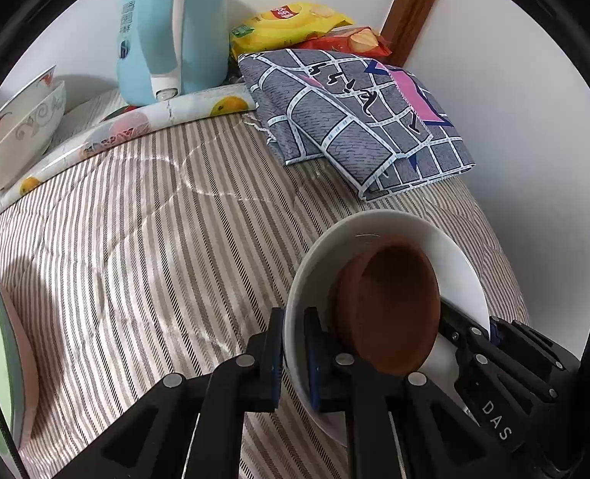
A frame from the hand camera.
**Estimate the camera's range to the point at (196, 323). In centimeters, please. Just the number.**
12.6

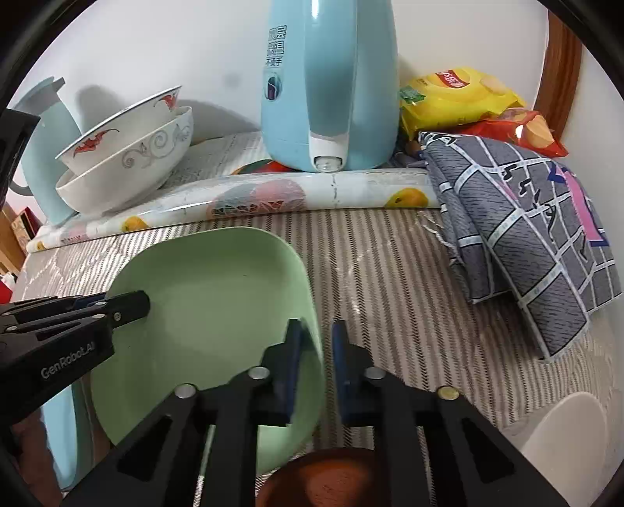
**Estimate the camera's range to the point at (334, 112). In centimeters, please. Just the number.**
13.4

